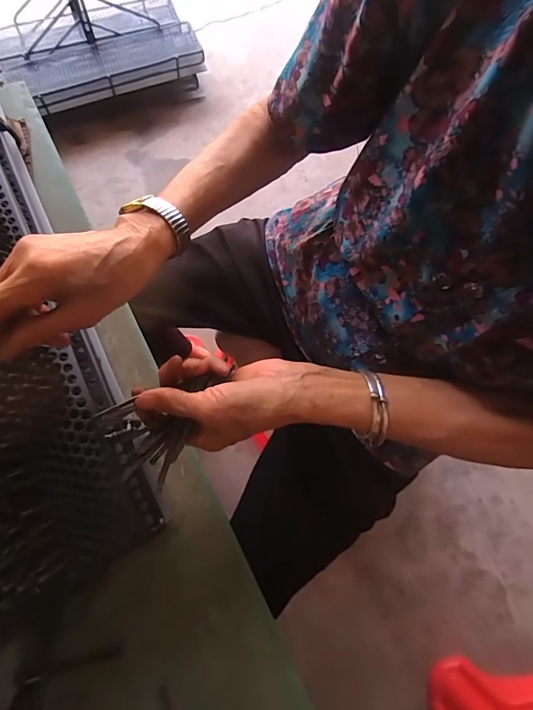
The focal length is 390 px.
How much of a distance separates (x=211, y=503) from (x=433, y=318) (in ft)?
0.945

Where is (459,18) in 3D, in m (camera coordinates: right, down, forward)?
(0.100, -0.177, 0.194)

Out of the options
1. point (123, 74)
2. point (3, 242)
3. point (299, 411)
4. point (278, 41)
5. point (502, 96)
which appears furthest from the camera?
point (278, 41)

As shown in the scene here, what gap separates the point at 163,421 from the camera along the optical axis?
13.27 inches

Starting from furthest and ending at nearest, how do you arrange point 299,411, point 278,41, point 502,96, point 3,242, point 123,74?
point 278,41, point 123,74, point 3,242, point 299,411, point 502,96

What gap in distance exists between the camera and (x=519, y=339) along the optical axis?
0.935ft

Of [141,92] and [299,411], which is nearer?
[299,411]

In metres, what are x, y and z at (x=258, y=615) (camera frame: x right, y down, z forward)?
(-0.013, 0.249, 0.422)

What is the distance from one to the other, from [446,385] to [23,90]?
721 millimetres

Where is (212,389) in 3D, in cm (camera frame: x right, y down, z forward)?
(-4.5, 2.4, 31.5)

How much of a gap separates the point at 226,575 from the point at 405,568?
74.3 cm

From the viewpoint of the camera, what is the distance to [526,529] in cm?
108.8

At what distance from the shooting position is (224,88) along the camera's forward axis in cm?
127.8

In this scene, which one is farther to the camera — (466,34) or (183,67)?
(183,67)

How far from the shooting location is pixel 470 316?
293 millimetres

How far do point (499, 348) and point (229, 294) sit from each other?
1.150 feet

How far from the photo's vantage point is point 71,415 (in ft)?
1.136

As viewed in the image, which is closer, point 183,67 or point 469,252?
point 469,252

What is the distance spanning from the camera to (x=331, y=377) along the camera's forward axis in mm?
330

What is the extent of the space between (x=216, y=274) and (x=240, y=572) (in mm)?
356

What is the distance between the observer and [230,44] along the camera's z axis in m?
1.465

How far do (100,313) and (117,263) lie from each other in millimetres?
40

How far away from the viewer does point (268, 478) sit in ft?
1.767
